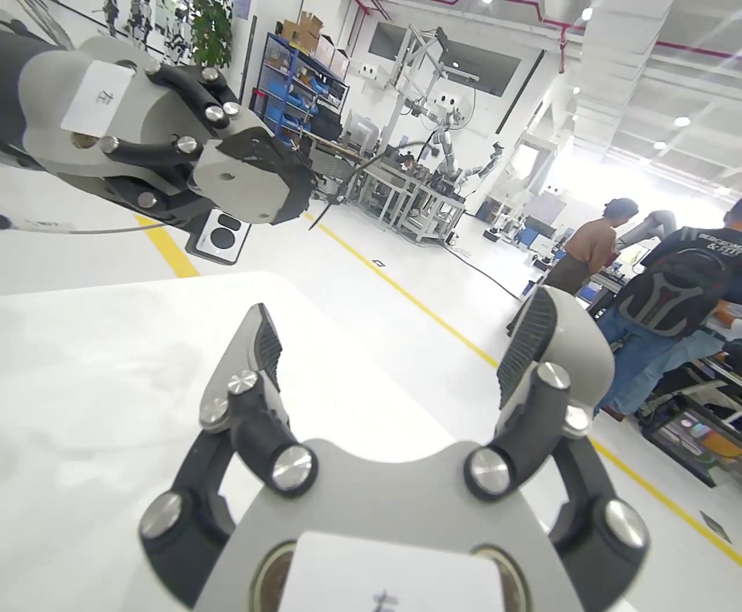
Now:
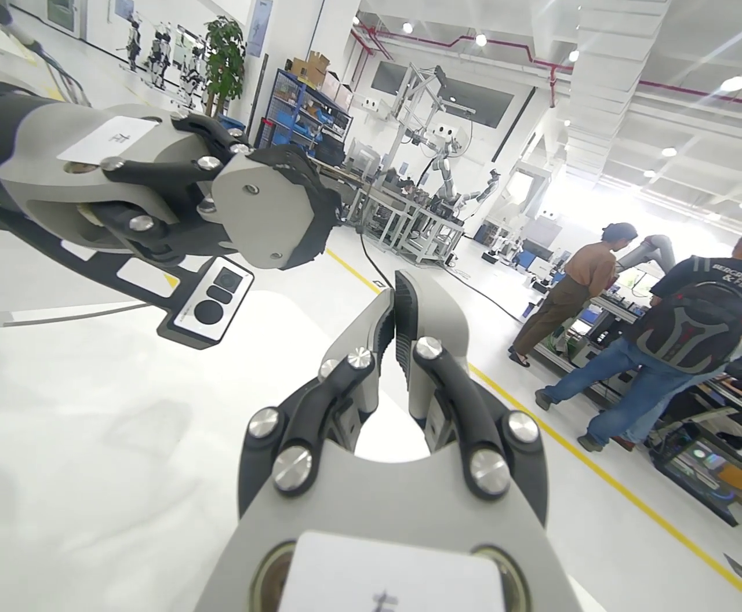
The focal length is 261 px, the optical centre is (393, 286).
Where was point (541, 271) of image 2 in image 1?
[543, 249]
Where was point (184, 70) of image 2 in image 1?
[167, 35]
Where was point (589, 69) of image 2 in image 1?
[602, 30]
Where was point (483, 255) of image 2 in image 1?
[485, 233]
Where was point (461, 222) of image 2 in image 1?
[462, 199]
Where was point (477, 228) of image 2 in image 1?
[479, 205]
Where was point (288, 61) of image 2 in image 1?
[279, 24]
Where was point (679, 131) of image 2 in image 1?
[695, 99]
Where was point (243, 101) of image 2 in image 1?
[233, 70]
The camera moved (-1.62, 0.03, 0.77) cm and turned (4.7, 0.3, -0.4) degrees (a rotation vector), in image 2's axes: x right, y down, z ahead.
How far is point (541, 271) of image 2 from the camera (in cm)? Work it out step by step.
Same point in image 1: (543, 249)
Lens distortion: small
With the camera's turn undone = (543, 249) rotated by (-4.7, -0.3, 0.4) degrees = (540, 272)
Shift in x = 540 − 541 = -1 px, too small to triangulate
Depth ≈ 533.7 cm
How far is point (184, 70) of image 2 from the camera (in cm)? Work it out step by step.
Same point in image 1: (167, 35)
Lens distortion: small
With the camera's turn undone = (167, 35) rotated by (-4.7, -0.3, 0.4) degrees = (182, 71)
Shift in x = 182 − 184 = -2 px, too small to triangulate
Depth ≈ 458.7 cm
